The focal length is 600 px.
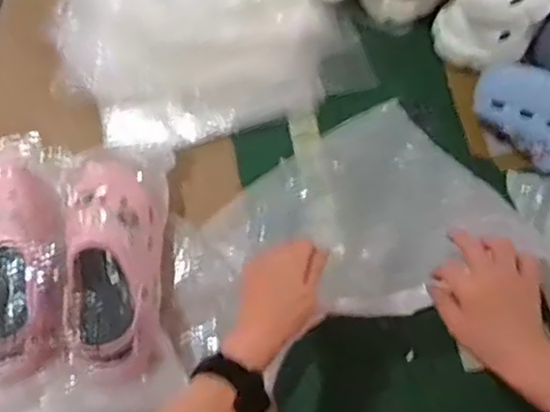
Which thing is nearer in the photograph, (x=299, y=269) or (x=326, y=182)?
(x=299, y=269)

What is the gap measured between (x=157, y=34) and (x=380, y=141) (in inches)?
13.56

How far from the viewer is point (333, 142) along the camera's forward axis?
853 millimetres

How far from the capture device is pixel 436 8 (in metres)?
0.89

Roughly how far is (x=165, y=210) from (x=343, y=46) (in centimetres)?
36.4

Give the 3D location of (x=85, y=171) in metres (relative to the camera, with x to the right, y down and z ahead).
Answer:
(-0.234, -0.043, 0.738)

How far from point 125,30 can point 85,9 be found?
0.07 m

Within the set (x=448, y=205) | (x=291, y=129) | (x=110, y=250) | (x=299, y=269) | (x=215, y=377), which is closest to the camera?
(x=215, y=377)

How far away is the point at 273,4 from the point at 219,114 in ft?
0.62

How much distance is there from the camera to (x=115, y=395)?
688mm

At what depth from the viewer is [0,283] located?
25.54 inches

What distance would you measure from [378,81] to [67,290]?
1.665ft

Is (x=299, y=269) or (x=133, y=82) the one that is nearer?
(x=299, y=269)

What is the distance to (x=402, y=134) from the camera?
2.757 ft

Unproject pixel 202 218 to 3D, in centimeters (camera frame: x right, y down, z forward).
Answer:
(-9.7, 1.5, 80.1)

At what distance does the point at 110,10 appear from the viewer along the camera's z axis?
0.81m

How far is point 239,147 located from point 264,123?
1.93 inches

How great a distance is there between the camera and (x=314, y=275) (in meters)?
0.56

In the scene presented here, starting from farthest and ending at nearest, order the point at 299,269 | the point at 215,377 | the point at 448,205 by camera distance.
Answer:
1. the point at 448,205
2. the point at 299,269
3. the point at 215,377

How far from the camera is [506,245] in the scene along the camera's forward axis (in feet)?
1.81

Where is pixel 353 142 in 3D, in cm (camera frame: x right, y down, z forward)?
(11.2, -9.2, 85.0)

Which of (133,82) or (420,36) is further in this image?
(420,36)

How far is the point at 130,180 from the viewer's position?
2.444 ft
